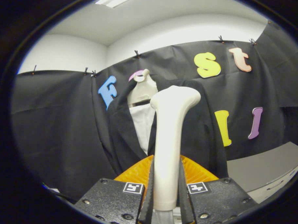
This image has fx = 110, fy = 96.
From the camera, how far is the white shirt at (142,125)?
345 mm.
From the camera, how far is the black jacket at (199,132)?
271 mm.
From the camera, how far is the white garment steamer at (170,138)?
118 mm.
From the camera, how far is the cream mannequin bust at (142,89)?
371 mm.
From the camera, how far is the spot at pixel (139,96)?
372 mm.
